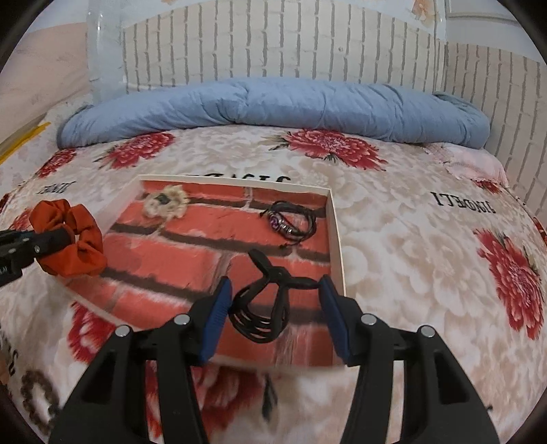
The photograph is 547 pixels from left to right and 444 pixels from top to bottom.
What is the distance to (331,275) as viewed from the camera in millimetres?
216

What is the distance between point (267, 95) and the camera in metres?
0.58

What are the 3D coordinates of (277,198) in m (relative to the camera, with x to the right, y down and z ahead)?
(0.004, -0.038, 0.310)

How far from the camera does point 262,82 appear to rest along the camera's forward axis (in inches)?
24.48

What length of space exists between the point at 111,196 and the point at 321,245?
0.40m

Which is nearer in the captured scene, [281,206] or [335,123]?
[281,206]

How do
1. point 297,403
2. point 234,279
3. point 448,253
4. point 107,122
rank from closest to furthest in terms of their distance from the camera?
point 297,403 < point 234,279 < point 448,253 < point 107,122

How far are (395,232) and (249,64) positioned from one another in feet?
3.27

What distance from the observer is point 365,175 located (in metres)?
0.39

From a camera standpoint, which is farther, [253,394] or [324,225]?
[324,225]

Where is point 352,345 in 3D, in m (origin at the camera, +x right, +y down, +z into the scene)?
(0.028, 0.044, 0.063)

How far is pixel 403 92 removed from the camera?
0.55m

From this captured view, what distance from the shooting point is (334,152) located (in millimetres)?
472

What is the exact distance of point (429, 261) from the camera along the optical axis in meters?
0.23

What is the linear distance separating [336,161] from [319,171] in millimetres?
77

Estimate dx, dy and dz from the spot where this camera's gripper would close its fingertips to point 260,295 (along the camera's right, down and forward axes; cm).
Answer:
(-1.5, 3.4, 7.0)

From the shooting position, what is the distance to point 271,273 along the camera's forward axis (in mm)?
119

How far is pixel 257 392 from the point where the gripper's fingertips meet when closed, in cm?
10.4

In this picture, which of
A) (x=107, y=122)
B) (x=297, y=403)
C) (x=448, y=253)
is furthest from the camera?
(x=107, y=122)

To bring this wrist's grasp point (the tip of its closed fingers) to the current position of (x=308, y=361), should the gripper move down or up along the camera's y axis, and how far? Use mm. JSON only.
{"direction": "down", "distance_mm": 81}

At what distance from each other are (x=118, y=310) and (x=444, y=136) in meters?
0.93

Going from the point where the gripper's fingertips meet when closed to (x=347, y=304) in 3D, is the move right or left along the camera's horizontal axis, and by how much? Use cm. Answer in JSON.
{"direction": "right", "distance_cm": 3.1}

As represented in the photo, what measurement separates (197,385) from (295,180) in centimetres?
32.9

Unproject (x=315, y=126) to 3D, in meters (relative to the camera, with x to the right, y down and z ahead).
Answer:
(0.127, -0.302, 0.595)

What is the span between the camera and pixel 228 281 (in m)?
0.11

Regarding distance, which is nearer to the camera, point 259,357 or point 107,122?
point 259,357

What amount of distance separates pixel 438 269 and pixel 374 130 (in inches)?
20.44
